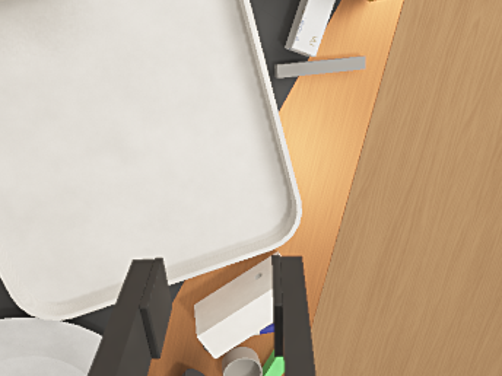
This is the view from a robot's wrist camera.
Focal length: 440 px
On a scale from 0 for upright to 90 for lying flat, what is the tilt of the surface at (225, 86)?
90°
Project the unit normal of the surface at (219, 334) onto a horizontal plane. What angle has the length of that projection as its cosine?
89°
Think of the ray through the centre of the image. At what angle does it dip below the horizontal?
70°
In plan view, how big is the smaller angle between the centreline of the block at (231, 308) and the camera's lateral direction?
31°
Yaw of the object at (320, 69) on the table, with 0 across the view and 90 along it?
5°
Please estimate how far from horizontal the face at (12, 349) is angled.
16°
